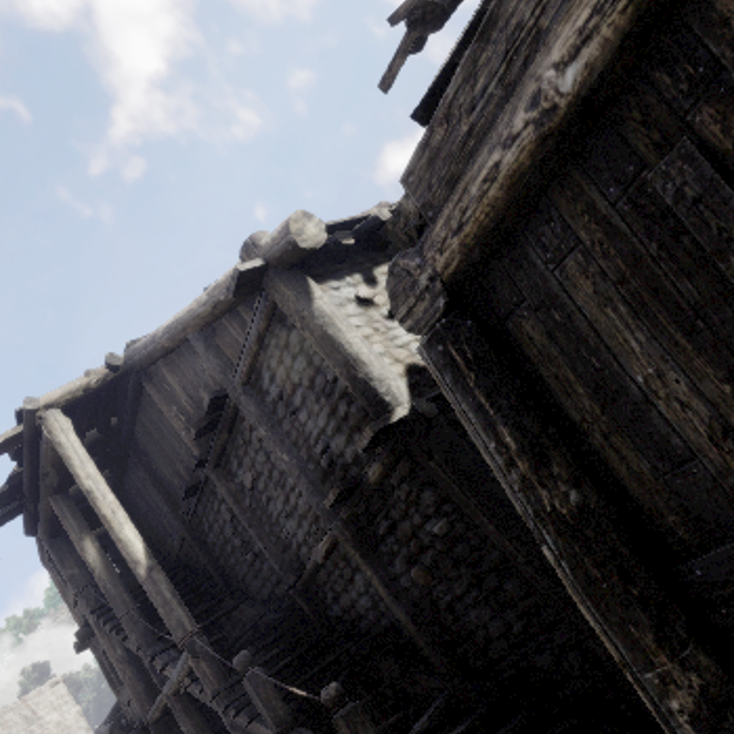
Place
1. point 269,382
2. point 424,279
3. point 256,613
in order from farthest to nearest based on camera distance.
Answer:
point 256,613 → point 269,382 → point 424,279

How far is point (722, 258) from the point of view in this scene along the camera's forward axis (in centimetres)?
315

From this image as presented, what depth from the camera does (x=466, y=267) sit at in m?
4.26

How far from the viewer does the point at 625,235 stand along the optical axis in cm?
353

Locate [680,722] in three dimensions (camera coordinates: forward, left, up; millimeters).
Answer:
(3587, -1736, -1980)

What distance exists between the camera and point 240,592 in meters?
13.3

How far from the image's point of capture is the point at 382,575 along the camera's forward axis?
9.31 m

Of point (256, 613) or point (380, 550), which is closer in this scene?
point (380, 550)

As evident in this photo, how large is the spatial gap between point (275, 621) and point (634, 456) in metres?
9.25

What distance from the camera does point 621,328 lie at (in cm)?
367

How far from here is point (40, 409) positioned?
12169 mm

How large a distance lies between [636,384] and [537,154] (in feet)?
4.28

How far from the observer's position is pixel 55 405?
12.4 m

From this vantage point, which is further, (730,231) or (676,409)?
(676,409)

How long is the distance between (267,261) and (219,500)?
18.3ft

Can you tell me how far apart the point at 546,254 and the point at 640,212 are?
0.56 meters

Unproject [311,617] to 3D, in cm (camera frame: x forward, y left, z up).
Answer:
(1123, 99, -441)

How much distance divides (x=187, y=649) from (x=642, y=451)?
28.5ft

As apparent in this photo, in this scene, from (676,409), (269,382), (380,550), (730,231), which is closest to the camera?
(730,231)

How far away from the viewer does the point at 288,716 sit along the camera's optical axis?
8688mm

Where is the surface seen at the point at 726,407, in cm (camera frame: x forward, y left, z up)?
(335, -173, -22)

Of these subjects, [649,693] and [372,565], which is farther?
[372,565]

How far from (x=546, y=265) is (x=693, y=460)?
51.3 inches
